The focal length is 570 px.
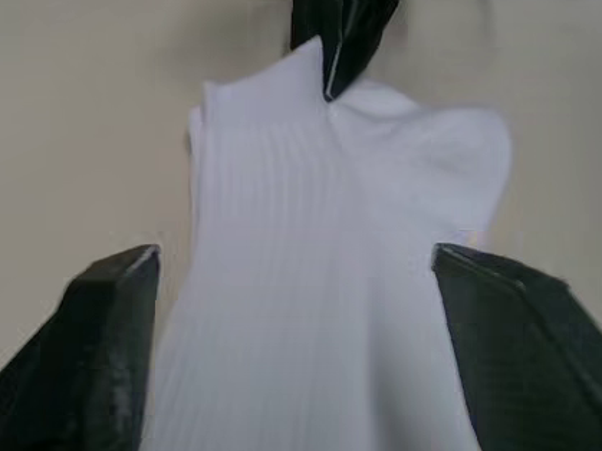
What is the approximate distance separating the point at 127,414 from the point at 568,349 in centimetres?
5.3

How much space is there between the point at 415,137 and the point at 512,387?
129 millimetres

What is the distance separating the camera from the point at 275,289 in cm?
15.6

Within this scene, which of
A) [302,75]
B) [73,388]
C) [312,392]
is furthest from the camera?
[302,75]

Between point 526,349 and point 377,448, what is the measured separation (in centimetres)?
6.2

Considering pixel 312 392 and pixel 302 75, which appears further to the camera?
pixel 302 75

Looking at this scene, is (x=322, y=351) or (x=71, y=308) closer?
(x=71, y=308)

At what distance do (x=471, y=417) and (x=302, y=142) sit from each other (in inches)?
4.80

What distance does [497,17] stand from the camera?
0.28m

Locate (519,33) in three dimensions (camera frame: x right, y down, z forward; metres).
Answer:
(0.099, -0.087, 0.265)

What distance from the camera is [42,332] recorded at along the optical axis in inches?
2.61

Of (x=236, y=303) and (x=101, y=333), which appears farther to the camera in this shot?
(x=236, y=303)

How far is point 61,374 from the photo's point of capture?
61 millimetres

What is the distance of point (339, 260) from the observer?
160 mm

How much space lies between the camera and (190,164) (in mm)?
205

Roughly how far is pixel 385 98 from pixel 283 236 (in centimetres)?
7.5

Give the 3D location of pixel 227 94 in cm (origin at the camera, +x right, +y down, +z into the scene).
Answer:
(-2.8, -5.0, 21.4)

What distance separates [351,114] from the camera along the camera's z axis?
7.92 inches

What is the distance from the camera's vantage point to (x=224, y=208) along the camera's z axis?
178 mm

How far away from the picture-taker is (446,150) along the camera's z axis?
0.626ft

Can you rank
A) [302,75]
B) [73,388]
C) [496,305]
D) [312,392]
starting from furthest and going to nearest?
[302,75] → [312,392] → [496,305] → [73,388]

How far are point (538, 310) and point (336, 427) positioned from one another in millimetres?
68

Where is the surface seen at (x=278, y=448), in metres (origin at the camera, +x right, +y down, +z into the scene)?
(-0.005, 0.047, 0.123)
